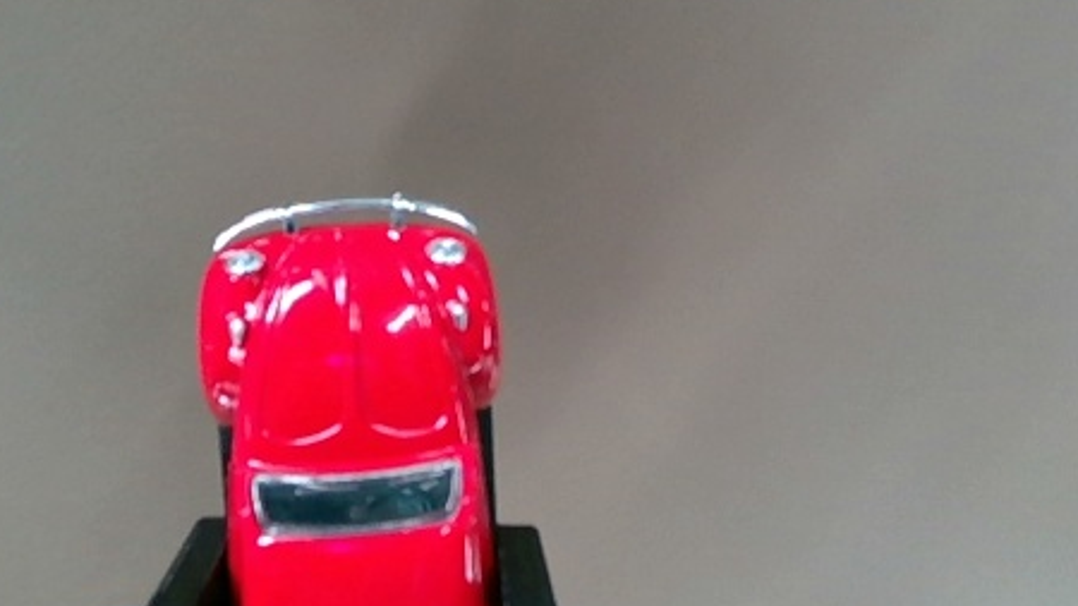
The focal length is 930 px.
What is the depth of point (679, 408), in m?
0.282
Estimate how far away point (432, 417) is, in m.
0.133
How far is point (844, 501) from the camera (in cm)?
30.1
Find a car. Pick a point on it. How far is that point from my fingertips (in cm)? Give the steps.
Where the fingertips would meet: at (371, 573), depth ≈ 16.4 cm
Car: at (348, 334), depth ≈ 13.4 cm
Ahead = object depth − fingertip depth = 13.4 − 16.4 = -3.0 cm
Right of the fingertips ≈ -0.1 cm
Down from the fingertips ≈ -4.6 cm
Total distance = √(ahead² + right² + down²) = √((-3.0)² + (-0.1)² + (-4.6)²) = 5.5 cm
